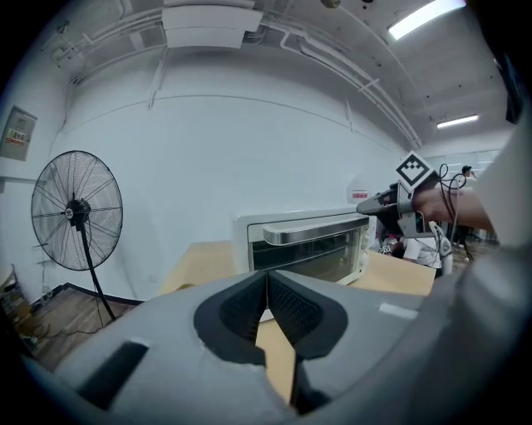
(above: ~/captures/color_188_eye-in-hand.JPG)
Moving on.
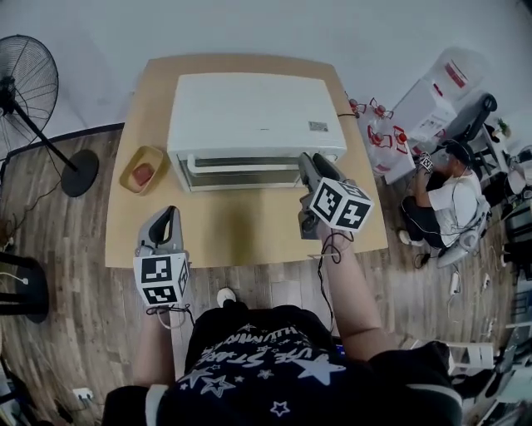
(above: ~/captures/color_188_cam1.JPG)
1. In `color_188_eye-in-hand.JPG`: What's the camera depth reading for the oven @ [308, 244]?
29.4 centimetres.
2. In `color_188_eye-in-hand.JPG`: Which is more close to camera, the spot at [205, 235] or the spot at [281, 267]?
The spot at [281, 267].
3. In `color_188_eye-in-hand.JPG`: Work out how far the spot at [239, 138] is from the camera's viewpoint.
104.6 centimetres.
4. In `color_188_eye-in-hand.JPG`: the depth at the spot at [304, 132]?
125.7 centimetres.
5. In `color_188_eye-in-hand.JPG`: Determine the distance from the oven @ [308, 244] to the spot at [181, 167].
110.2 centimetres.
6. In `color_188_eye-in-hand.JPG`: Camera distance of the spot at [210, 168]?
98.1 centimetres.
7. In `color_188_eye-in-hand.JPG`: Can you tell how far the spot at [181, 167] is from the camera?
90.4 centimetres.
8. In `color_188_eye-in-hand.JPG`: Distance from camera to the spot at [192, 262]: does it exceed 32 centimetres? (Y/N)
Y.
